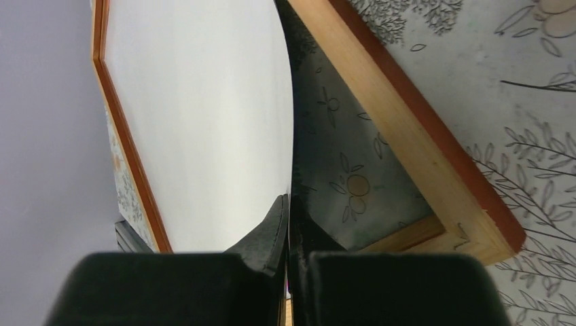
range the surface at [24, 125] to the surface at [302, 145] (centimetres): 55.1
the surface at [158, 28]/the surface at [545, 257] closer to camera: surface at [545, 257]
more distant: the surface at [491, 145] or the surface at [302, 145]: surface at [302, 145]
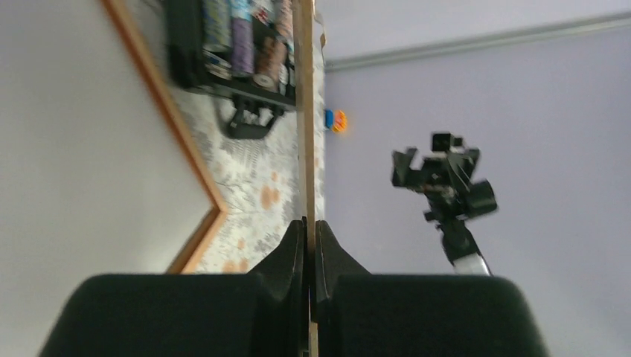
range the surface at [170, 146] to the surface at [217, 140] (centimetres): 9.8
the surface at [170, 146]/the surface at [351, 158] closer to camera: surface at [170, 146]
more distant: the surface at [491, 136] or the surface at [198, 113]: surface at [491, 136]
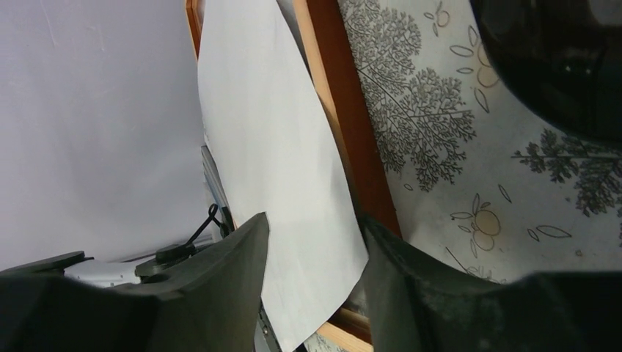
range the surface at [566, 113] to the surface at [414, 306] (centimetres): 5.6
the surface at [525, 111]/the surface at [184, 183] closer to camera: surface at [525, 111]
more distant: the surface at [65, 113] or the surface at [566, 113]: surface at [65, 113]
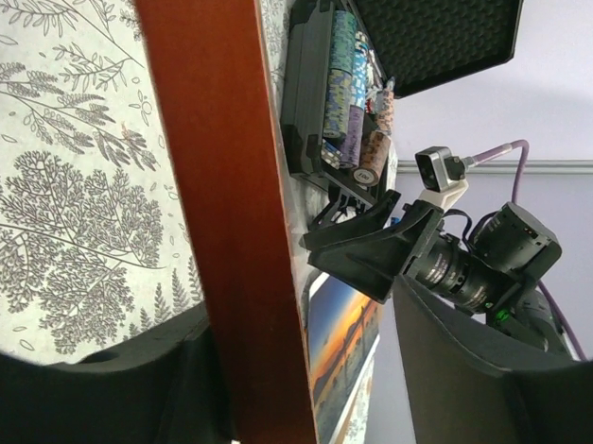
range the surface at [364, 208] to the surface at [311, 94] (centimetres): 22.3
the surface at [161, 211]/the surface at [311, 94] closer to camera: surface at [161, 211]
more distant: the surface at [26, 73] or the surface at [364, 208]: surface at [364, 208]
